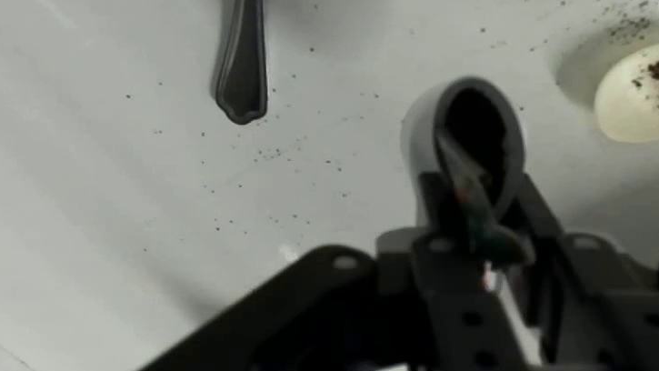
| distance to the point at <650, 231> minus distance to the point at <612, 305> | 16.1 centimeters |
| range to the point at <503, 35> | 22.2 centimeters |
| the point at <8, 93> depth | 30.1 centimeters |
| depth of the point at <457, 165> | 15.1 centimeters |
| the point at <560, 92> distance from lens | 23.1 centimeters |
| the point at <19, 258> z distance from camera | 38.7 centimeters |
